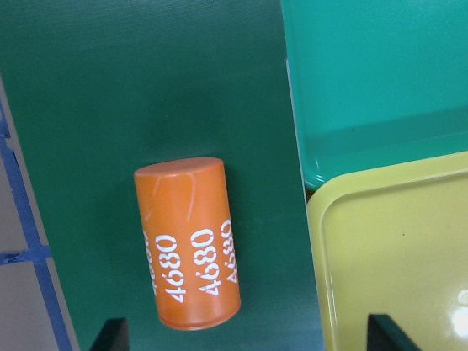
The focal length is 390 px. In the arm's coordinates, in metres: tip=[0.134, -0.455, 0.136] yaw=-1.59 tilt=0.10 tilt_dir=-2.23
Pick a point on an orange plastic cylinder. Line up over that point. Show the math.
Orange plastic cylinder: at (182, 193)
Going straight down, the gripper lands at: (233, 284)
Offset right in the picture ≈ -0.024 m
Offset up in the picture ≈ 0.051 m
Picture right, in the arm's axes = (cos(yaw), sin(yaw)) = (cos(-1.59), sin(-1.59)) = (-0.019, -1.000)
Picture up, in the arm's axes = (-sin(yaw), cos(yaw)) = (1.000, -0.019)
Move = offset right × picture right + offset up × picture up = -0.024 × (-0.019, -1.000) + 0.051 × (1.000, -0.019) = (0.051, 0.023) m
New position = tip + move = (0.134, -0.455) + (0.051, 0.023) = (0.185, -0.432) m
Distance to move = √(0.051² + 0.023²) = 0.056 m
Lined up to begin with (within 0.02 m)? 0.056 ≥ 0.02, so no
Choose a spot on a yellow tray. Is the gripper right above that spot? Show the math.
Yellow tray: at (396, 230)
Going straight down, the gripper lands at: (233, 284)
Offset right in the picture ≈ 0.141 m
Offset up in the picture ≈ -0.006 m (measured in the arm's xy plane; from this camera angle, the point appears above the landing spot)
Picture right, in the arm's axes = (cos(yaw), sin(yaw)) = (cos(-1.59), sin(-1.59)) = (-0.019, -1.000)
Picture up, in the arm's axes = (-sin(yaw), cos(yaw)) = (1.000, -0.019)
Move = offset right × picture right + offset up × picture up = 0.141 × (-0.019, -1.000) + (-0.006) × (1.000, -0.019) = (-0.009, -0.141) m
New position = tip + move = (0.134, -0.455) + (-0.009, -0.141) = (0.125, -0.596) m
Distance to move = √((-0.009)² + (-0.141)²) = 0.141 m
Lined up (within 0.02 m)? 0.141 ≥ 0.02, so no
